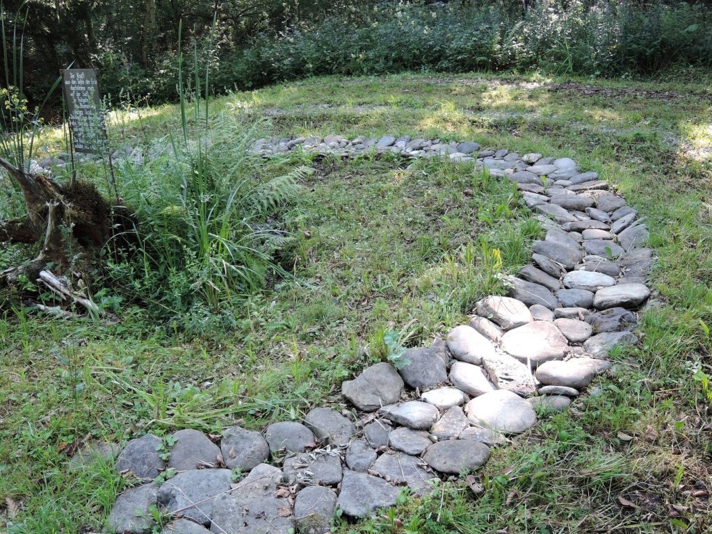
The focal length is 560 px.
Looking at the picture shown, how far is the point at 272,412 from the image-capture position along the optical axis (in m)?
2.65

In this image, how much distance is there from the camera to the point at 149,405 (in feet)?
8.63

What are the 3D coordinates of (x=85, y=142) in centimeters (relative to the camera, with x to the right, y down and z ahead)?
(-198, -91, 407)

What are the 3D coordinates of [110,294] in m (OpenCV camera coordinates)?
(-1.61, 0.18, 3.66)

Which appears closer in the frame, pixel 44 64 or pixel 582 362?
pixel 582 362

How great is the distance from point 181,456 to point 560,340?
2014 mm

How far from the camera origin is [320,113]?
7.29 meters

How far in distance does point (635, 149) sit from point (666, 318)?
2.87 meters

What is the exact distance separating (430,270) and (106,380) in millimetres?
1997

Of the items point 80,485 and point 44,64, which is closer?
point 80,485

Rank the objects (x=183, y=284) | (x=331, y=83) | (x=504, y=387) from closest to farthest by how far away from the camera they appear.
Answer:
(x=504, y=387) → (x=183, y=284) → (x=331, y=83)

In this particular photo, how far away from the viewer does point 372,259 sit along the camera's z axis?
390 cm

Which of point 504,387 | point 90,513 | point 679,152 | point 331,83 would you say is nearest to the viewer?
point 90,513

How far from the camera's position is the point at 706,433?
7.82 feet

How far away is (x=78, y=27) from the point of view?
10859mm

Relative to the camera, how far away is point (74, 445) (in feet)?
7.85

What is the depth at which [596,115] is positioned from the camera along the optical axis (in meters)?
6.46

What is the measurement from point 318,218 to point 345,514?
9.05ft

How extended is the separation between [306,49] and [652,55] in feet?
20.1

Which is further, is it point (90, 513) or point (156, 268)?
point (156, 268)

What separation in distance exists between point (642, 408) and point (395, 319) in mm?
1316

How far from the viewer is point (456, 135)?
5863mm

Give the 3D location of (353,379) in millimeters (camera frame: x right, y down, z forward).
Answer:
(-12, 571, 2812)
